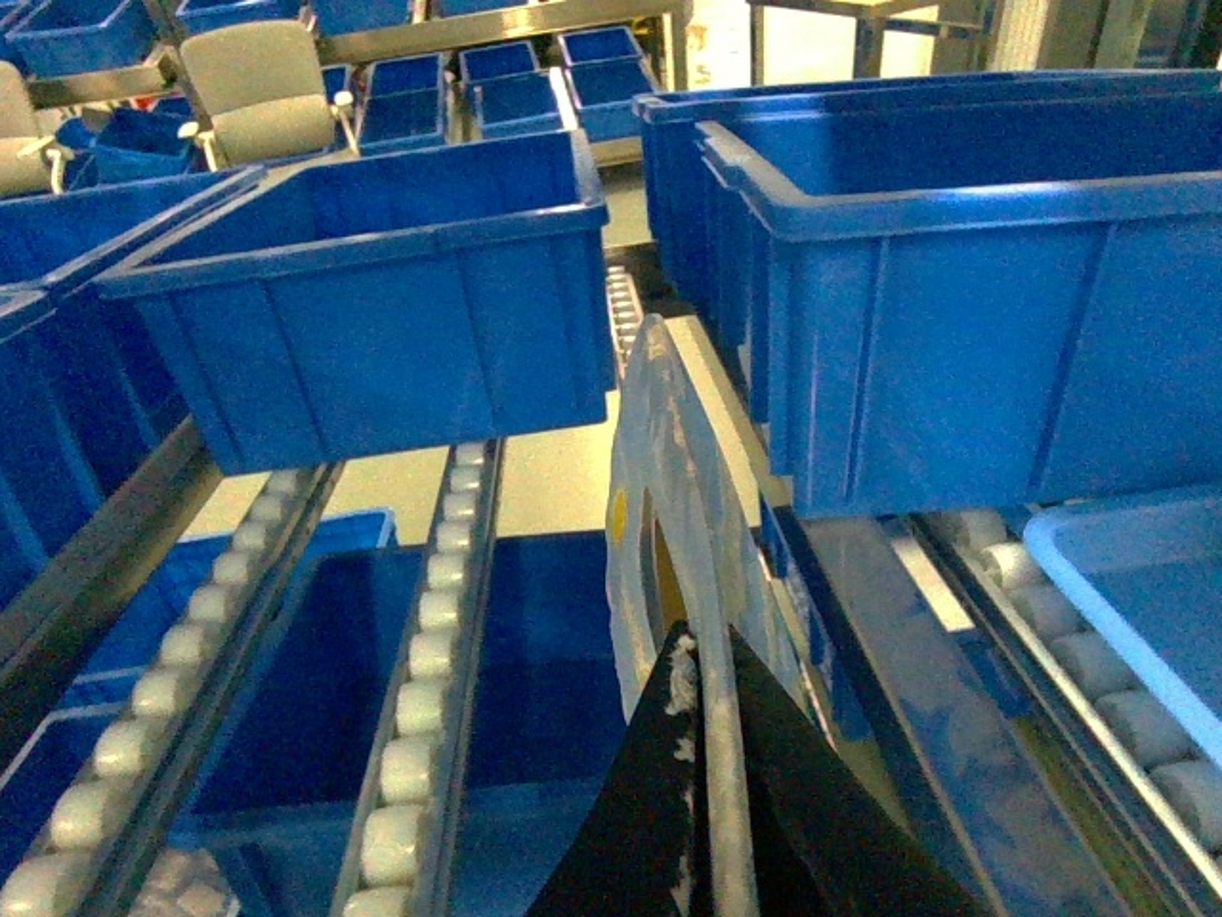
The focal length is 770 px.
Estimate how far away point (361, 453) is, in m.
0.565
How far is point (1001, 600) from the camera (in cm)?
38.1
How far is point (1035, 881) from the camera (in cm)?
28.7
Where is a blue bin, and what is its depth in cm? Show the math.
Location: (367, 306)
Edge pixels: (156, 339), (602, 272)
Apparent size = √((602 - 156)² + (339 - 272)²) = 451 px
Actual size ≈ 29.5 cm
Distance from the camera = focal length × actual size / apparent size = 770 × 29.5 / 451 = 50.4 cm
